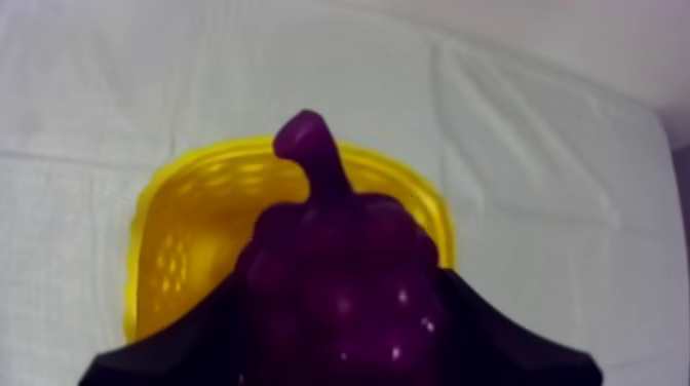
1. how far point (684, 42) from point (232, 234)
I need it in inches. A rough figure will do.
~23 in
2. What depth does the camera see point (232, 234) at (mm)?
~287 mm
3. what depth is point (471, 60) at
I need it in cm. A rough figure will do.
~41 cm
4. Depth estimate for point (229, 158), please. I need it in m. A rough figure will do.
~0.22 m
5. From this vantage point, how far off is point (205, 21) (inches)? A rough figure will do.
~13 in
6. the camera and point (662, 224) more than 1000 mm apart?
no
